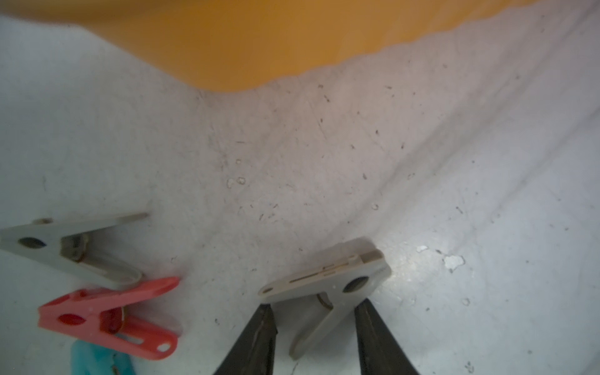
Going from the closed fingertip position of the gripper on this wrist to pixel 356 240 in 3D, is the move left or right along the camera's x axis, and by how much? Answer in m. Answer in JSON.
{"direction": "right", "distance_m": 0.021}

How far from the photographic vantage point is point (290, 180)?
90 mm

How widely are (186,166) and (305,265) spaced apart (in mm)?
66

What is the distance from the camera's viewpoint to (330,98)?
0.09 metres

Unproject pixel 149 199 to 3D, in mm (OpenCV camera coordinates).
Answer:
(-69, 5, 92)

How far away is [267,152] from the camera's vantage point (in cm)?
9.0

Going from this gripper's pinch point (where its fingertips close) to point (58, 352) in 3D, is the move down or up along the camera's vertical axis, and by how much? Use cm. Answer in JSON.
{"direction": "down", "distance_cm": 2.0}

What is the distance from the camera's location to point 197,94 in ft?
0.29

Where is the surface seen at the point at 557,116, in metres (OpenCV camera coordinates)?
(0.103, -0.028, 0.086)

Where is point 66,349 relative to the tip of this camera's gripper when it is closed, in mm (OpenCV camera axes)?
(-111, 19, 1)

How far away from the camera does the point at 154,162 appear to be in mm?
91

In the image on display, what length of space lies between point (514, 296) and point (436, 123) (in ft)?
0.26

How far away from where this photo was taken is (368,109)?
0.09 meters

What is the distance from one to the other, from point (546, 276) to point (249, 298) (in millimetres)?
130

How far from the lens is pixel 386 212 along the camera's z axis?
0.09 meters

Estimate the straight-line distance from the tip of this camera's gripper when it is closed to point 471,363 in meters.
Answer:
0.08

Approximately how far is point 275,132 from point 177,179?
4.7cm

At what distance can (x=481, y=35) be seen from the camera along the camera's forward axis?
84 mm

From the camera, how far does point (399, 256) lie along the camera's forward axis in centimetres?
9.2

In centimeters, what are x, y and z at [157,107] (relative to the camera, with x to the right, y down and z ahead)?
(-6.5, -3.2, 9.0)

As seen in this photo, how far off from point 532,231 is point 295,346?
4.47 inches

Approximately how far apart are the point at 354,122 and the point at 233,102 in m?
0.05
